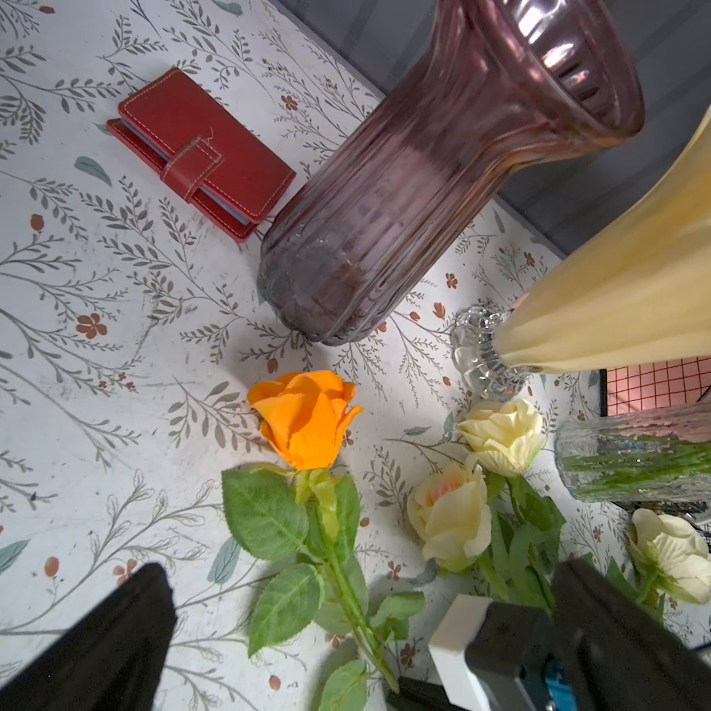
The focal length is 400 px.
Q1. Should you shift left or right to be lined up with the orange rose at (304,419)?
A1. Left

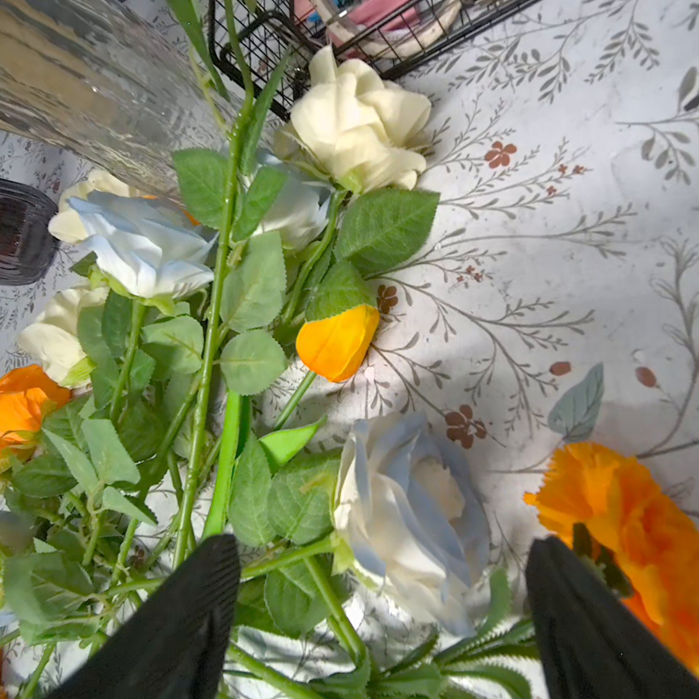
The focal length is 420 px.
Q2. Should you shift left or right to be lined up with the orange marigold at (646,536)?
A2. Right

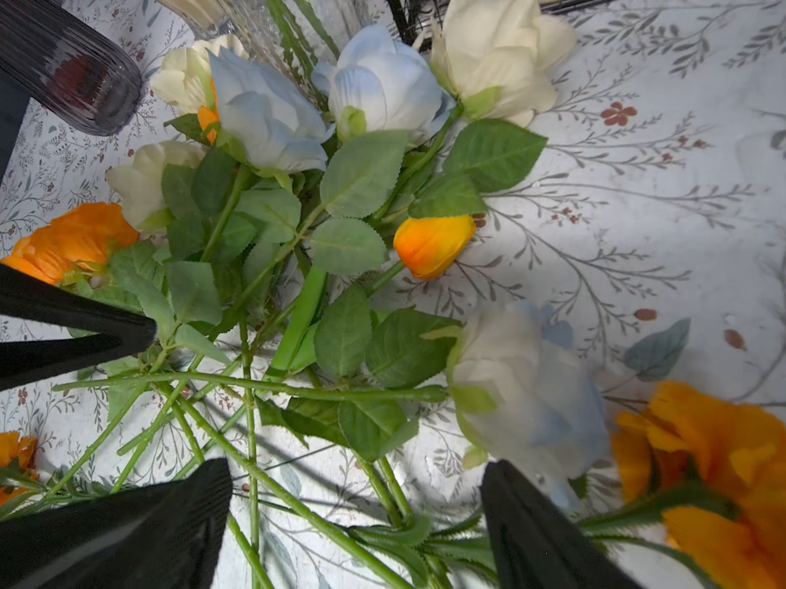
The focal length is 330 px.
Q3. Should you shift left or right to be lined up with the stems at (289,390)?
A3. Left

